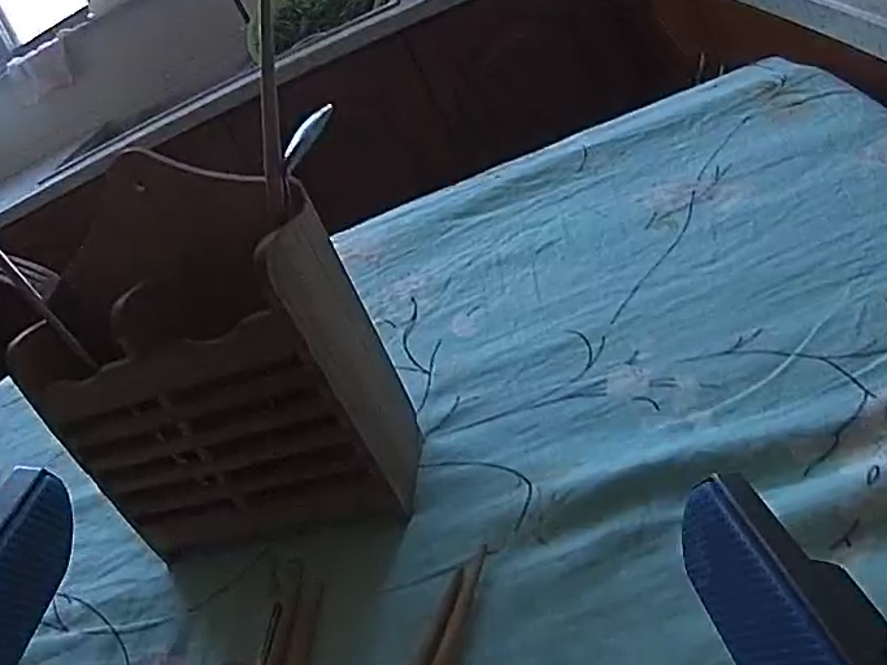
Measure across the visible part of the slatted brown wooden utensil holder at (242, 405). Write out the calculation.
Actual size ≈ 17.9 cm
Edges: (105, 176), (284, 534)
Size in pixels = √((284 − 105)² + (534 − 176)²) = 400 px
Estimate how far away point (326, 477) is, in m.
0.320
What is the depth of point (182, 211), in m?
0.339
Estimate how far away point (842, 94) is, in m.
0.454
